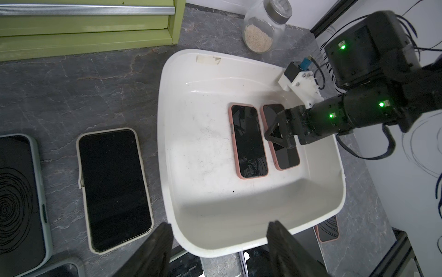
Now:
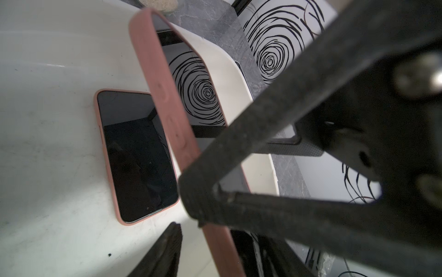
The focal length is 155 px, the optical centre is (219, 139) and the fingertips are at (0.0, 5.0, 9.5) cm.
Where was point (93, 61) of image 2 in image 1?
[231, 89]
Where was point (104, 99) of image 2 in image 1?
[234, 109]
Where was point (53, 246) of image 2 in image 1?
[214, 177]
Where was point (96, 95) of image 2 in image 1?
[230, 107]
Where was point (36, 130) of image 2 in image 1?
[209, 123]
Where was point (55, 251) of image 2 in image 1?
[214, 179]
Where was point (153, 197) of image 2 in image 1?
[254, 168]
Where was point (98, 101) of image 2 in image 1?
[231, 110]
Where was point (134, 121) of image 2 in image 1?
[246, 124]
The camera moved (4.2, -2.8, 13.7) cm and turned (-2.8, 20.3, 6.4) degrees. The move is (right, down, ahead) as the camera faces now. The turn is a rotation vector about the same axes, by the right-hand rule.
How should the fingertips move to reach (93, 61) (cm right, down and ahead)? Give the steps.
Same point in image 1: (231, 89)
Lens distortion: small
Without the rotation = (231, 89) rotated by (2.8, -20.3, -6.4) degrees = (168, 80)
Shift in x = 168 - 93 = 75 px
Pixels from centre = 168 - 219 = -51 px
Depth = (focal length × move right - pixels from centre × move ahead) / shift = (155 × 4.2 - (-51) × 13.7) / 75 = (651 - (-698.7)) / 75 = 1349.7 / 75 = 18.0 cm
Right of the camera ≈ -14.7 cm
Down from the camera ≈ -8.6 cm
Offset = (right, down, depth) - fingertips = (-14.7, -8.6, 18.0) - (0.0, 5.0, 9.5) = (-14.7, -13.6, 8.5) cm
Between the fingers? no
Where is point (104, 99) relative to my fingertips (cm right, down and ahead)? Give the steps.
Same point in image 1: (234, 109)
Lens distortion: small
Without the rotation = (234, 109) rotated by (2.8, -20.3, -6.4) degrees = (174, 101)
Shift in x = 174 - 104 = 70 px
Pixels from centre = 174 - 219 = -45 px
Depth = (focal length × move right - pixels from centre × move ahead) / shift = (155 × 4.2 - (-45) × 13.7) / 70 = (651 - (-616.5)) / 70 = 1267.5 / 70 = 18.1 cm
Right of the camera ≈ -13.5 cm
Down from the camera ≈ -4.5 cm
Offset = (right, down, depth) - fingertips = (-13.5, -4.5, 18.1) - (0.0, 5.0, 9.5) = (-13.5, -9.5, 8.6) cm
Between the fingers? no
